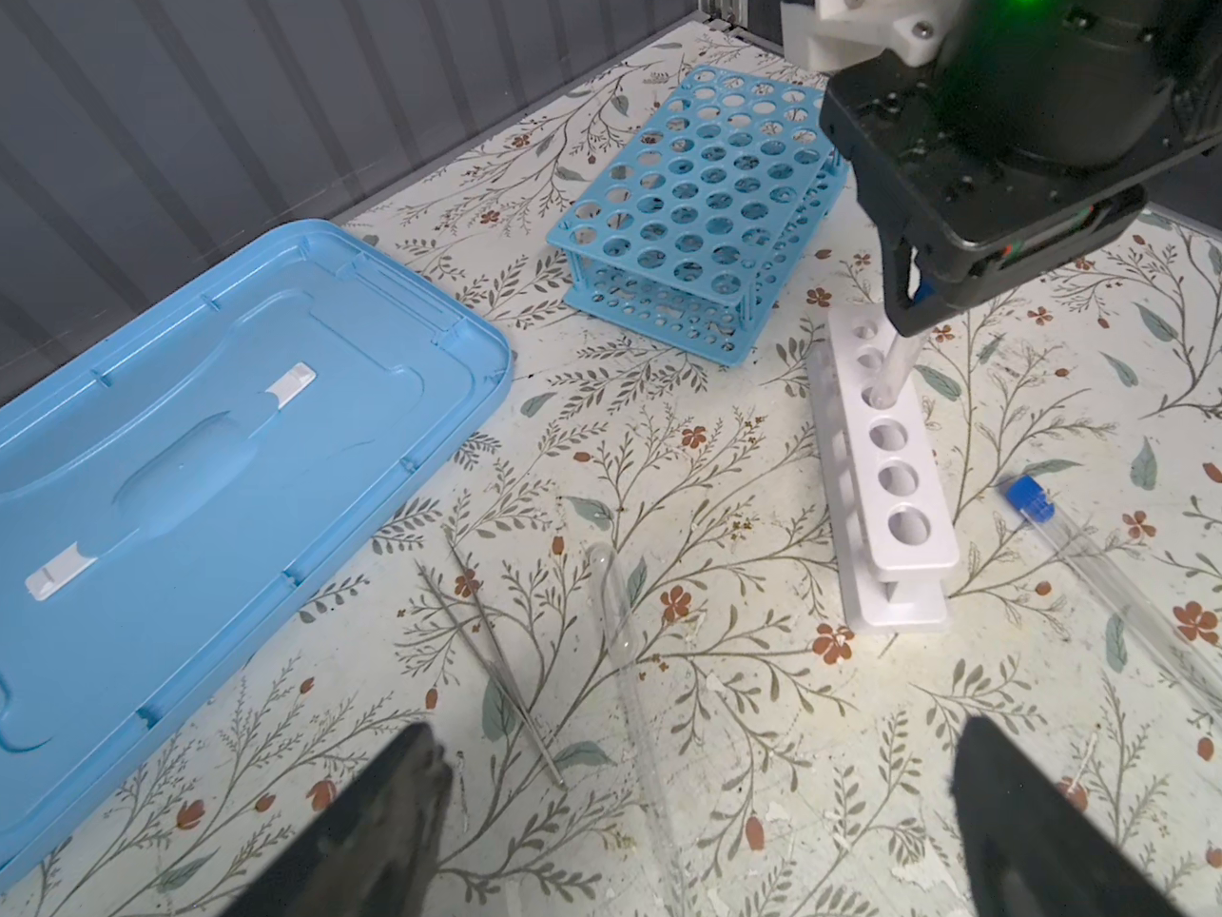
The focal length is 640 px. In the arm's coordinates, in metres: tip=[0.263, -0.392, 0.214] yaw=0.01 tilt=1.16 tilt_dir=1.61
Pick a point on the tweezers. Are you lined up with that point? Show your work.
Tweezers: at (496, 670)
Where the gripper would land if lowered vertically: (726, 883)
Error right in the picture: about -0.103 m
Error up in the picture: about 0.077 m
Picture right, in the arm's axes = (cos(yaw), sin(yaw)) = (cos(0.01), sin(0.01)) = (1.000, 0.010)
Picture up, in the arm's axes = (-sin(yaw), cos(yaw)) = (-0.010, 1.000)
Move = error right * picture right + error up * picture up = -0.103 * (1.000, 0.010) + 0.077 * (-0.010, 1.000) = (-0.104, 0.076) m
New position = tip + move = (0.263, -0.392) + (-0.104, 0.076) = (0.159, -0.316) m
Distance to move = sqrt((-0.104)^2 + 0.076^2) = 0.129 m
Lined up (within 0.02 m)? 0.129 >= 0.02, so no
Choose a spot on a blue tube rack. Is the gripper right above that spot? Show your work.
Blue tube rack: at (699, 206)
Where the gripper would land if lowered vertically: (726, 883)
Error right in the picture: about -0.002 m
Error up in the picture: about 0.307 m
Picture right, in the arm's axes = (cos(yaw), sin(yaw)) = (cos(0.01), sin(0.01)) = (1.000, 0.010)
Picture up, in the arm's axes = (-sin(yaw), cos(yaw)) = (-0.010, 1.000)
Move = error right * picture right + error up * picture up = -0.002 * (1.000, 0.010) + 0.307 * (-0.010, 1.000) = (-0.005, 0.307) m
New position = tip + move = (0.263, -0.392) + (-0.005, 0.307) = (0.258, -0.085) m
Distance to move = sqrt((-0.005)^2 + 0.307^2) = 0.307 m
Lined up (within 0.02 m)? 0.307 >= 0.02, so no
